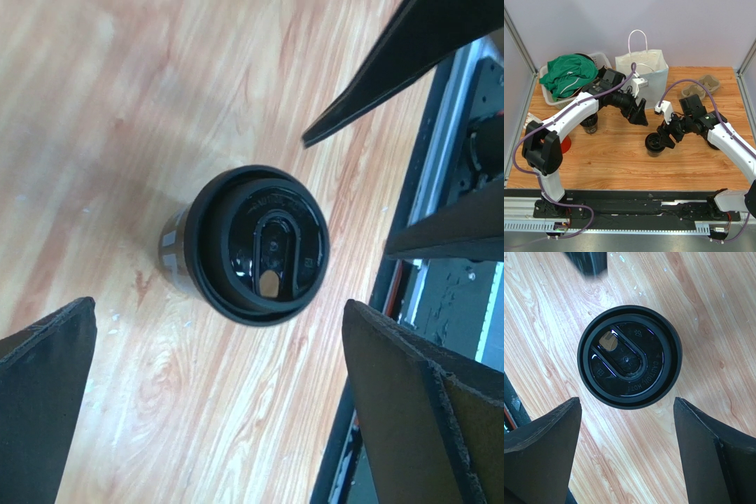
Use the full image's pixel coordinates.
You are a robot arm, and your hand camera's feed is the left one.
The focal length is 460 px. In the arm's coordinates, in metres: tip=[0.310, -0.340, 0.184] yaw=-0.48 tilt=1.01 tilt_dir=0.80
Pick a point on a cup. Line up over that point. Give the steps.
Cup: pixel (258, 243)
Going straight down, the gripper lands at: (111, 300)
Error right in the picture ≈ 0.052 m
Error up in the picture ≈ 0.032 m
Picture right, in the arm's axes = (cos(yaw), sin(yaw)) = (cos(-0.48), sin(-0.48)) = (0.887, -0.462)
Picture up, in the arm's axes = (-sin(yaw), cos(yaw)) = (0.462, 0.887)
Move = error right · picture right + error up · picture up = 0.052 · (0.887, -0.462) + 0.032 · (0.462, 0.887) = (0.061, 0.004) m
Goal = tip + move = (0.310, -0.340) + (0.061, 0.004) = (0.371, -0.336) m
Distance to move = √(0.061² + 0.004²) = 0.061 m
Lined up before the move (within 0.02 m)? 0.061 ≥ 0.02, so no
